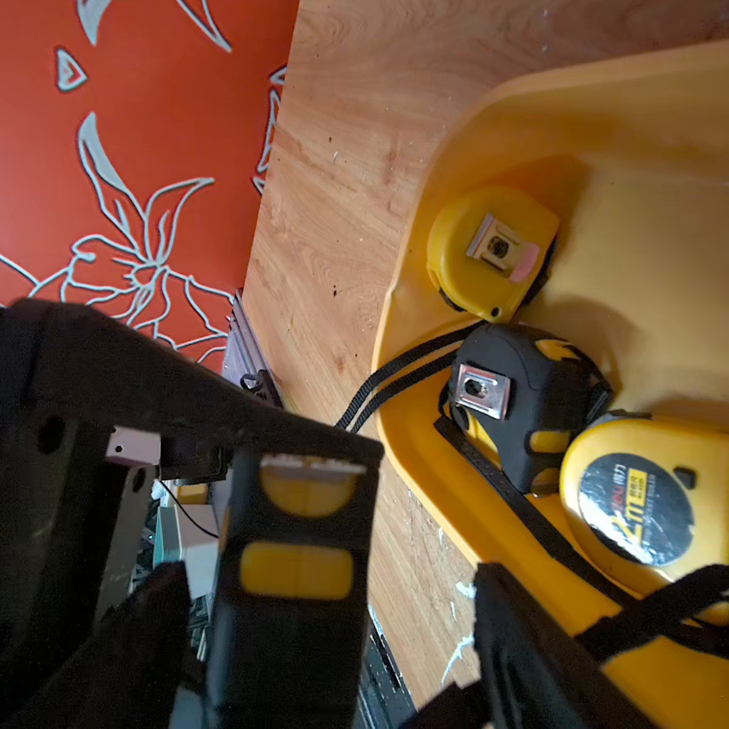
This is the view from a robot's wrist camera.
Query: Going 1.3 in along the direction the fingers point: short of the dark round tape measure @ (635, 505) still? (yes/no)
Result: yes
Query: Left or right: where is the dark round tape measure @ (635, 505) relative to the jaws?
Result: Pretty sure it's right.
